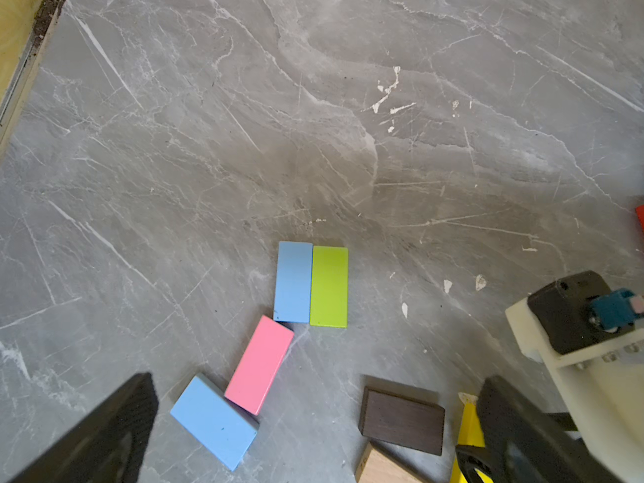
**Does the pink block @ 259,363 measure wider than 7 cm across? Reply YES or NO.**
NO

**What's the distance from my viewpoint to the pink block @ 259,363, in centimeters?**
25.3 cm

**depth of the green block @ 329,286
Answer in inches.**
10.7 in

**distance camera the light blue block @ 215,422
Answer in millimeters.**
241 mm

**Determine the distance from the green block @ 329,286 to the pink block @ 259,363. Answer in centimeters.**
7.7 cm

